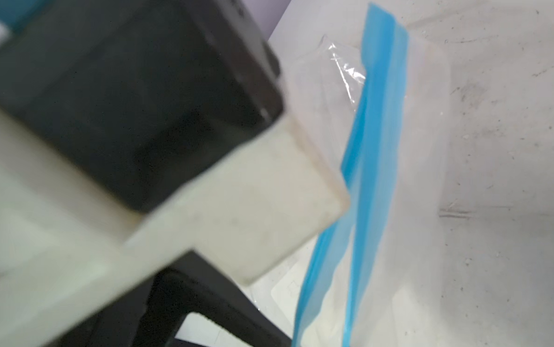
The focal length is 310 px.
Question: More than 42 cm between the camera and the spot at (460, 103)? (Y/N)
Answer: N

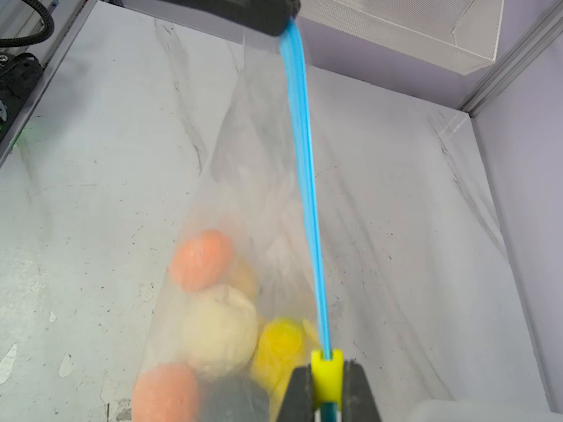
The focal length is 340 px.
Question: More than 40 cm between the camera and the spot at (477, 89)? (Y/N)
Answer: Y

